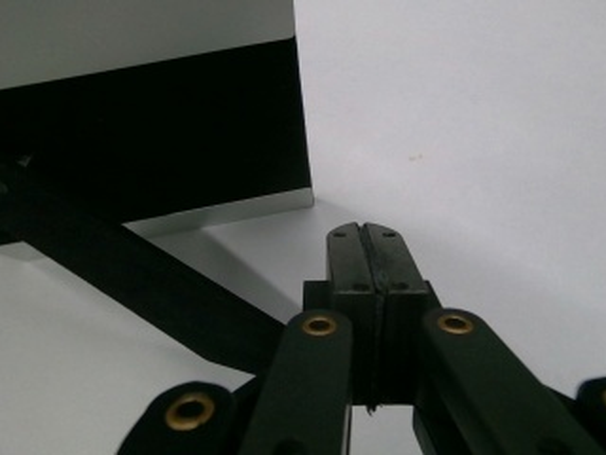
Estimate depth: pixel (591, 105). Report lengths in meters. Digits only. 0.238
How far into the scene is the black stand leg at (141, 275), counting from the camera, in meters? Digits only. 0.134
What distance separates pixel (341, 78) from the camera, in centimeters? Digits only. 26.2
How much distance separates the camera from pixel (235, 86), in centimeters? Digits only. 11.8
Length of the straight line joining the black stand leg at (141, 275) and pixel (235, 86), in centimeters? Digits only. 6.6
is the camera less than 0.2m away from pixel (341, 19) Nope
